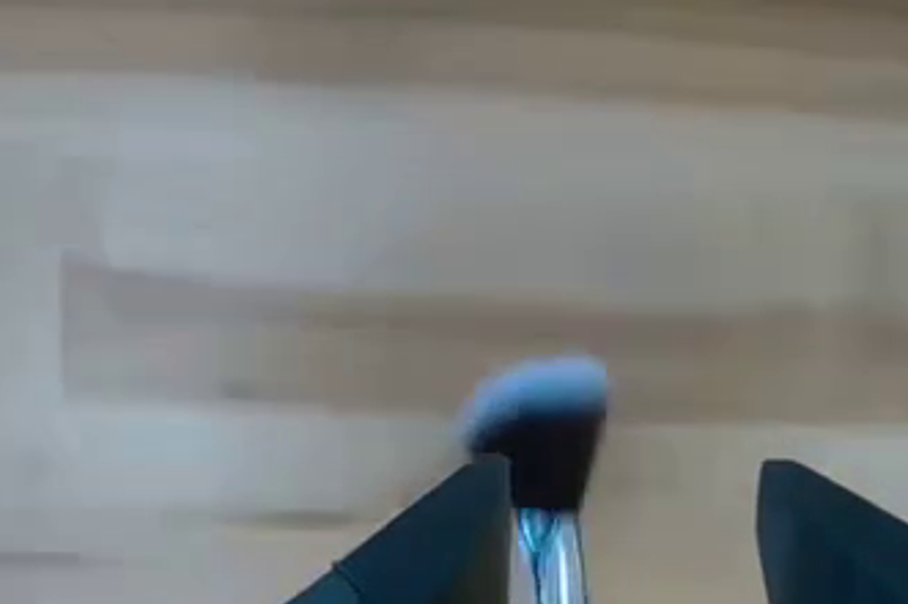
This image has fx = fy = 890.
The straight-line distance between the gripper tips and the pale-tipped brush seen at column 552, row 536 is 5.2 centimeters.
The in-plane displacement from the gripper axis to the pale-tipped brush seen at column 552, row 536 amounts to 1.3 centimeters to the left and 2.9 centimeters down.
